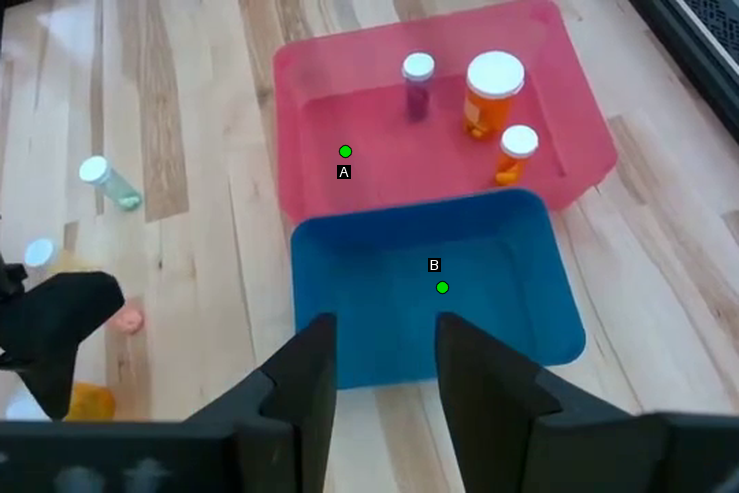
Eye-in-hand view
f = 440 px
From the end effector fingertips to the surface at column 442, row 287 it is 27.3 cm.
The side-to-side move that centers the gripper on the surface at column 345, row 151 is 0.4 cm left.
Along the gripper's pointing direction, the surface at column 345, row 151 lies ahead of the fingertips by 36.1 cm.
